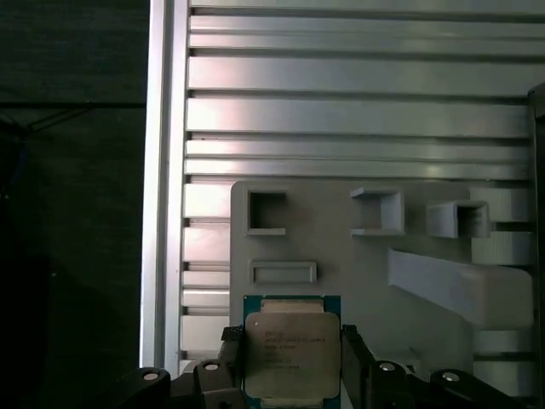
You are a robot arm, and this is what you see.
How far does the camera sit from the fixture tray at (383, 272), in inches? 11.9 inches
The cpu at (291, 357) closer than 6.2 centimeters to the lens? no
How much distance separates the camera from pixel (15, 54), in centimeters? 119.0 centimeters
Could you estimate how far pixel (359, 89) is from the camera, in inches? 12.4 inches
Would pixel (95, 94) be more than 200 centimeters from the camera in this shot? no
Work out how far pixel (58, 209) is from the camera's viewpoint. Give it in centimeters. 115.6 centimeters
